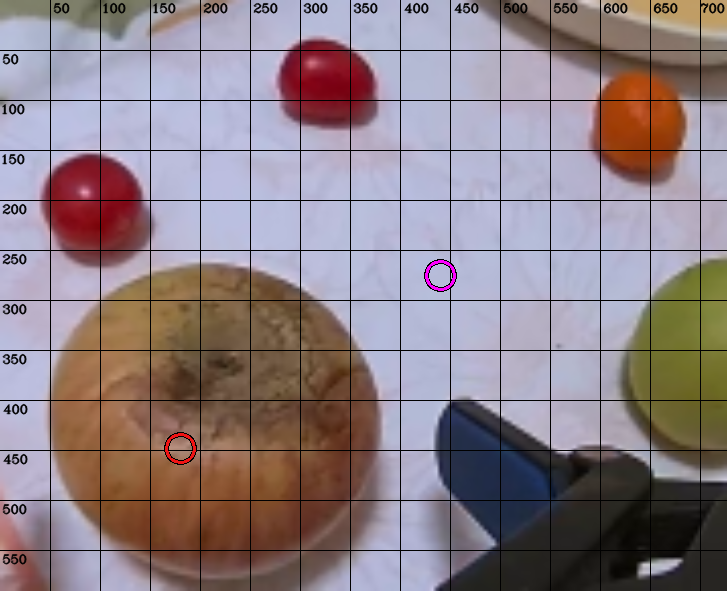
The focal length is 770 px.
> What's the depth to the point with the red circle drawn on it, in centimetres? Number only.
13.8
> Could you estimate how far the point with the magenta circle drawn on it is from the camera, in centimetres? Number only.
24.2
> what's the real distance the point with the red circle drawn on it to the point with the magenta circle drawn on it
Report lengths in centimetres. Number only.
12.4
